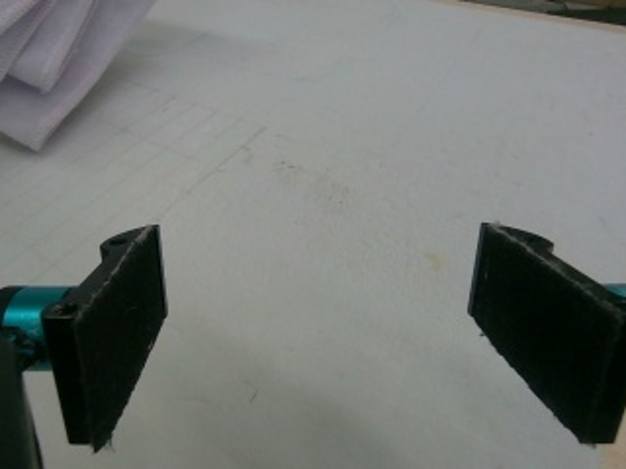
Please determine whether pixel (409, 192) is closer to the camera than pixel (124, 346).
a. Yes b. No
b. No
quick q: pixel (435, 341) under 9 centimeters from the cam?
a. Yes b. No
b. No
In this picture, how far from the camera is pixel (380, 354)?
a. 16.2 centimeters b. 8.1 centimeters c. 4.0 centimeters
a. 16.2 centimeters
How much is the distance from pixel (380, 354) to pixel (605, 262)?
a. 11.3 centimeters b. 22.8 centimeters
a. 11.3 centimeters
